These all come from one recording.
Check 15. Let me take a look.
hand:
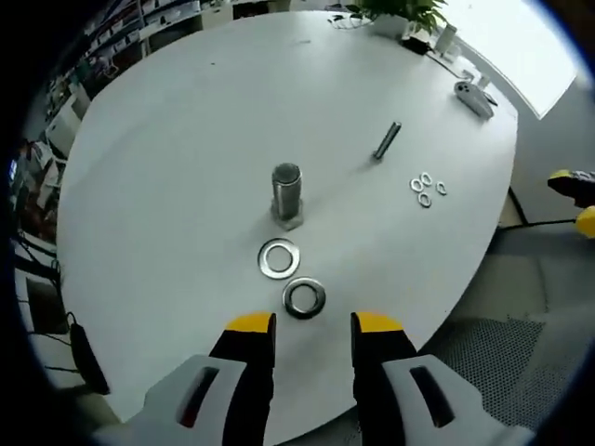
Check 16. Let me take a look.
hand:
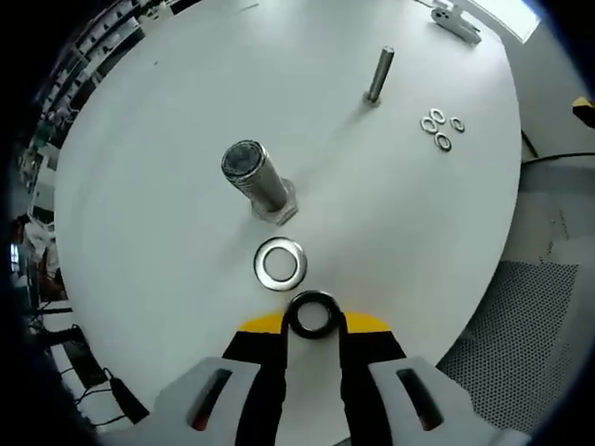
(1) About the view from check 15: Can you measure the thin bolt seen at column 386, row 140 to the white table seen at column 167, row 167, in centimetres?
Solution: 25.8 centimeters
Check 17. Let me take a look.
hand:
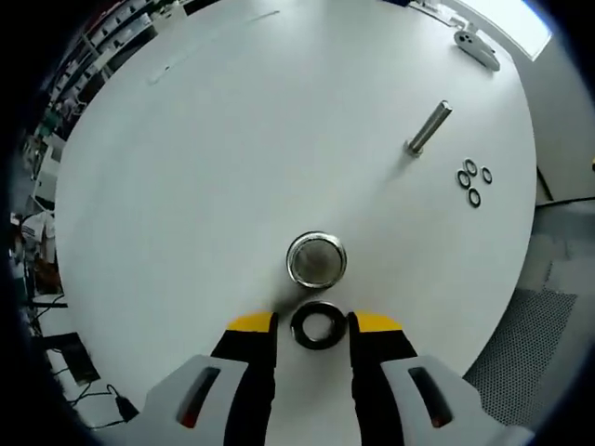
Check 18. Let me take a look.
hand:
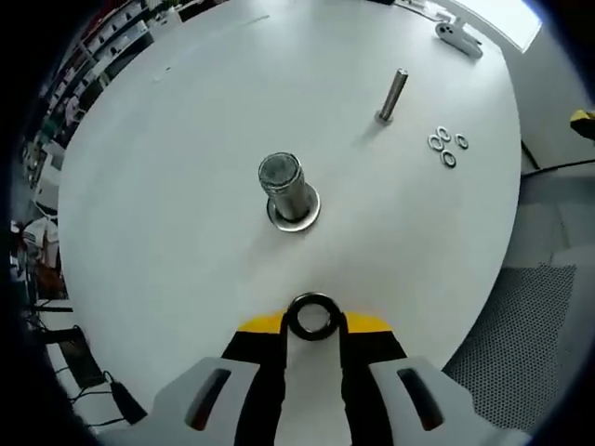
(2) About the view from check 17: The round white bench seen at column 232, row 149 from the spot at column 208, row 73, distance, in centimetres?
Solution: 15.4 centimeters
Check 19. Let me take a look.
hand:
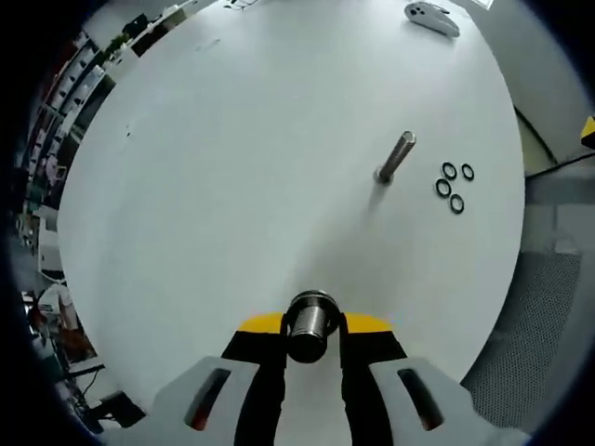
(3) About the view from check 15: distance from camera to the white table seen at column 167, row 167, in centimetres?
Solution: 18.9 centimeters
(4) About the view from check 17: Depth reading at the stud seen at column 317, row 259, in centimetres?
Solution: 13.1 centimeters
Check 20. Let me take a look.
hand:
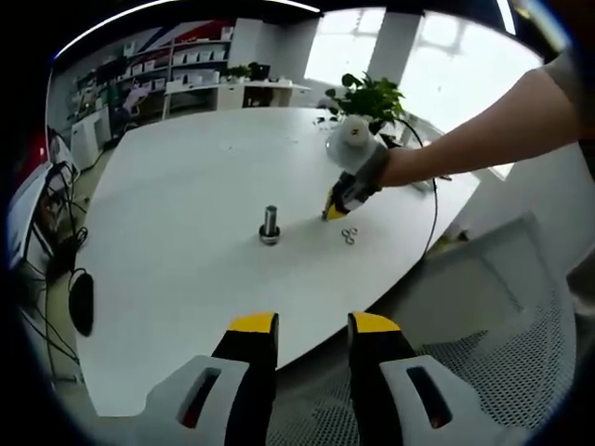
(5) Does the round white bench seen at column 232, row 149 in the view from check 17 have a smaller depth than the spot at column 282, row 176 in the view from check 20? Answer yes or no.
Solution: yes
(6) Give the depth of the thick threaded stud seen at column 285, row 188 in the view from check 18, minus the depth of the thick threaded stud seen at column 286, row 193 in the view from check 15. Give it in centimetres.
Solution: -4.7 centimeters
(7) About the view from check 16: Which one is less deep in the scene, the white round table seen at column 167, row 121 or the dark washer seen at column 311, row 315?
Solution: the dark washer
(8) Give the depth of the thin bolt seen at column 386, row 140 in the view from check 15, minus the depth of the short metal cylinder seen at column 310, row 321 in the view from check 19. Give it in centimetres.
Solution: 9.0 centimeters
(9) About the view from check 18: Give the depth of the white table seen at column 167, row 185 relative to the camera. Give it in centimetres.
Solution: 15.6 centimeters
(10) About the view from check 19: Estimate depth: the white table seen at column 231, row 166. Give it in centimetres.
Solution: 17.1 centimeters
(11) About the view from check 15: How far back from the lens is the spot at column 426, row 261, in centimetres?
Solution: 18.3 centimeters
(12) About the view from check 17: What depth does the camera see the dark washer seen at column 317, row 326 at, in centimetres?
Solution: 12.5 centimeters
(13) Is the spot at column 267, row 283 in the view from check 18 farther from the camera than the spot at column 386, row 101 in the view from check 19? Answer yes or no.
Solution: no
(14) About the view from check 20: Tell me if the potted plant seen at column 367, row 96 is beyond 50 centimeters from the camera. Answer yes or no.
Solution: yes
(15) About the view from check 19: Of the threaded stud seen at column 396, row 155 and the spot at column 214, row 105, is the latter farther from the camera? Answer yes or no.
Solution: yes
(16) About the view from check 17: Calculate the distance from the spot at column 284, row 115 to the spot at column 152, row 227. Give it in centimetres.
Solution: 15.9 centimeters
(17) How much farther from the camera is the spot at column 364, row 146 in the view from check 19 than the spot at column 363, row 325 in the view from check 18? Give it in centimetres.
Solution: 7.9 centimeters
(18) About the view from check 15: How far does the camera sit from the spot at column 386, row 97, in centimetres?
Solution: 27.0 centimeters
